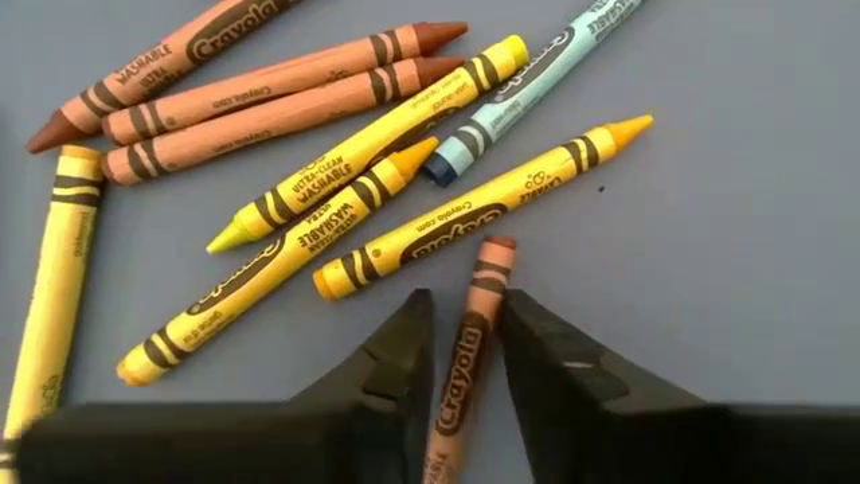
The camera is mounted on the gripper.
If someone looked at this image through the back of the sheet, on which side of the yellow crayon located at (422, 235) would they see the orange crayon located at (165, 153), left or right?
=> right
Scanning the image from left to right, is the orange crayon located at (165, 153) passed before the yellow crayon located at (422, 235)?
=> yes
